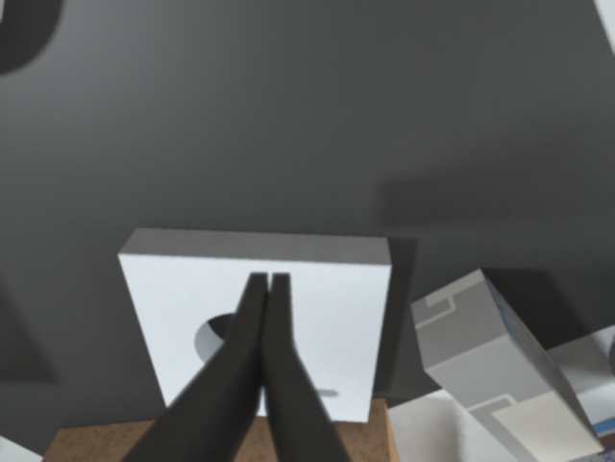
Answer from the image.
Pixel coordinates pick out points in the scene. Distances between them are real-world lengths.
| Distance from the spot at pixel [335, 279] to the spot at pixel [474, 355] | 51 mm |
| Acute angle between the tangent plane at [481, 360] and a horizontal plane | 0° |
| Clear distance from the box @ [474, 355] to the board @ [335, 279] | 13 mm |
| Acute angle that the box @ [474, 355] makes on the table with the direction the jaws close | 49° |
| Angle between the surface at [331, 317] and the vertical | 90° |
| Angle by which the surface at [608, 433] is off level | 58° |
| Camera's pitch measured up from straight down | 35° |
